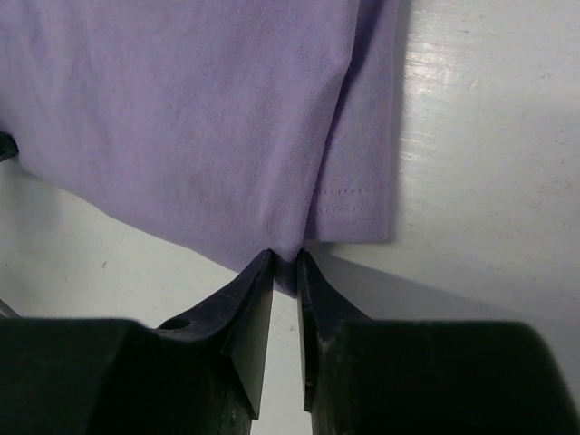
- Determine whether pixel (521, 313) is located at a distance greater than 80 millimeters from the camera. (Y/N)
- Y
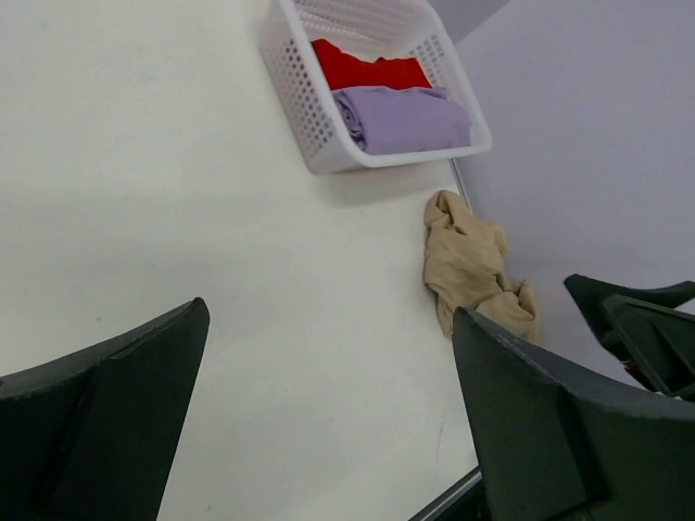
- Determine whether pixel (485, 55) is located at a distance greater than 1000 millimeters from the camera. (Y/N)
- N
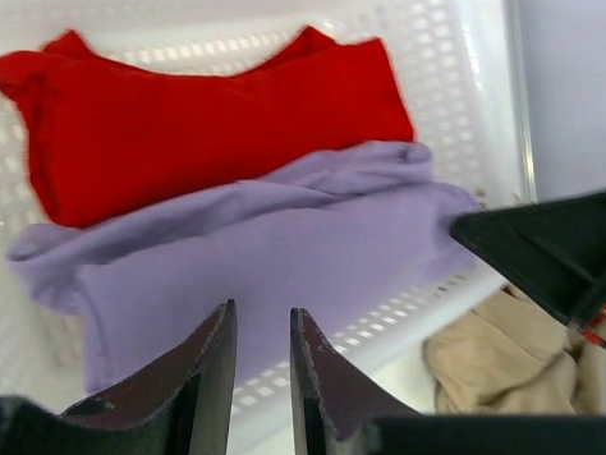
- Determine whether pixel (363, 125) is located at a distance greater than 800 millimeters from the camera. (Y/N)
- N
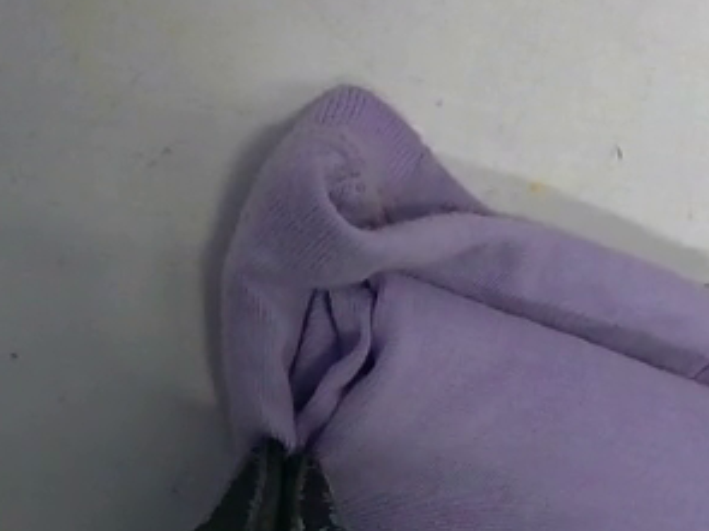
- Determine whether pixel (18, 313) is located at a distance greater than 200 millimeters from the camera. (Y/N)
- N
